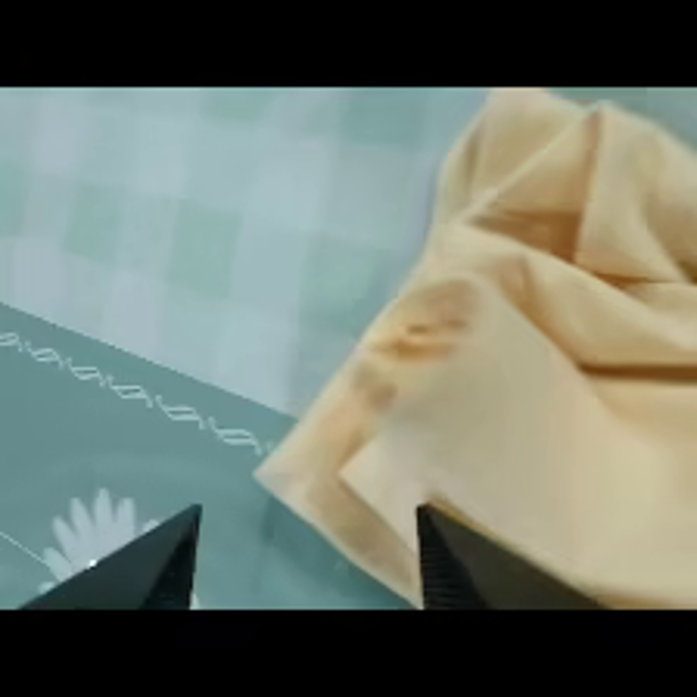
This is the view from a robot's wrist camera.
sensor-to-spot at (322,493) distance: 12.3 in.
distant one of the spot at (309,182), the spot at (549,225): The spot at (309,182).
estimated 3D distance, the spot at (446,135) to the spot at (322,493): 6.1 in.
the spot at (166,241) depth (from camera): 14.4 in.
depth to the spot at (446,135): 10.9 in.
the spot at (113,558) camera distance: 6.1 in.
